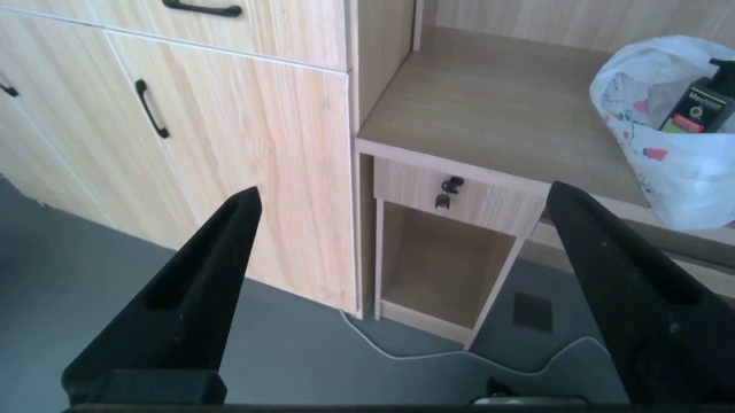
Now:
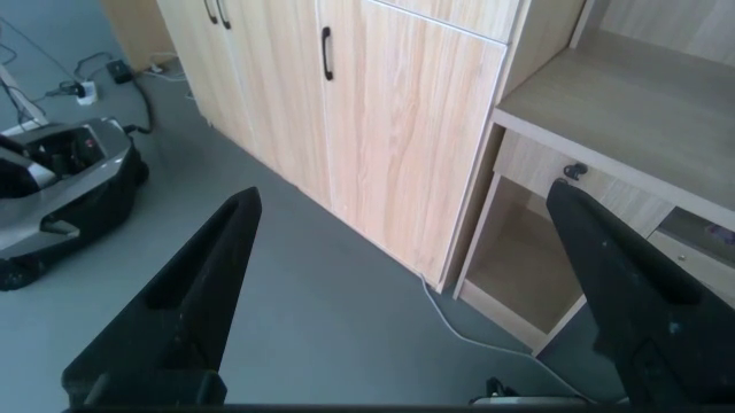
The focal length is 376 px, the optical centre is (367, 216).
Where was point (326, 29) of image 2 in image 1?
[140, 82]
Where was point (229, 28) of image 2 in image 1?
[16, 94]
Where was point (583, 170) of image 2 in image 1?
[460, 182]
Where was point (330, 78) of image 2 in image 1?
[165, 135]
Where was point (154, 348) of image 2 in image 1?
on the gripper
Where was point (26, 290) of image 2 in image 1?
out of view
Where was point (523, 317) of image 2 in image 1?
[445, 319]
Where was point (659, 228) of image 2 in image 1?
[540, 221]
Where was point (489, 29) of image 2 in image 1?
[323, 58]
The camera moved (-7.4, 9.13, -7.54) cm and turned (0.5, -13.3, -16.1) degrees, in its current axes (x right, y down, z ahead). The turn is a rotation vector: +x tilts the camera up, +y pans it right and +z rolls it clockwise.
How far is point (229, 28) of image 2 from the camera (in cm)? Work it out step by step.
Same point in image 1: (16, 94)
Lens distortion: small
Corrected for the turn = (16, 94) rotated by (-0.5, 13.3, 16.1) degrees = (189, 48)
Disparity in x = 189 - 229 = -40 px
Pixels from centre = 189 - 367 = -178 px
Depth = (focal length * move right - pixels from centre * move ahead) / disparity = (376 * (-7.4) - (-178) * (-7.54)) / (-40) = (-2782.4 - 1342.12) / (-40) = -4124.52 / (-40) = 103.1 cm
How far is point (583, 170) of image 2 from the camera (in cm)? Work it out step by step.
Same point in image 1: (460, 182)
Lens distortion: small
Corrected for the turn = (460, 182) rotated by (-0.5, 13.3, 16.1) degrees = (565, 225)
Disparity in y = 225 - 170 = 55 px
Pixels from centre = 225 - 216 = 9 px
Depth = (focal length * move down - pixels from centre * move ahead) / disparity = (376 * 9.13 - 9 * (-7.54)) / 55 = (3432.88 - (-67.86)) / 55 = 3500.74 / 55 = 63.6 cm
